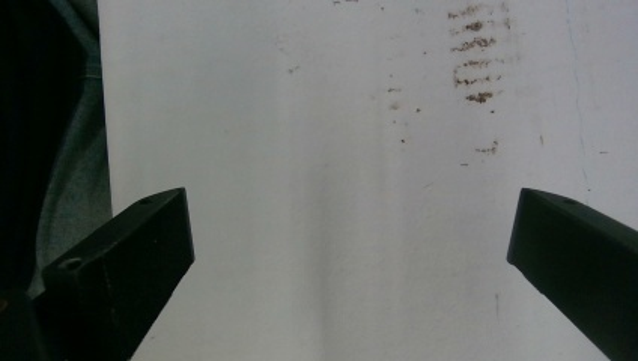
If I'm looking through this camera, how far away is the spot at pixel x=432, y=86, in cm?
20.5 cm

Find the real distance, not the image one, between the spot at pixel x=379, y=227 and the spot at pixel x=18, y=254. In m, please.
0.304 m

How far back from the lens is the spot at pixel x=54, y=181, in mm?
288 mm

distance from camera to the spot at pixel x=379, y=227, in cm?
20.4 cm

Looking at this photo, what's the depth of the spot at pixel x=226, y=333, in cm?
20.4 cm

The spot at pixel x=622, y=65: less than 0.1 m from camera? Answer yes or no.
no

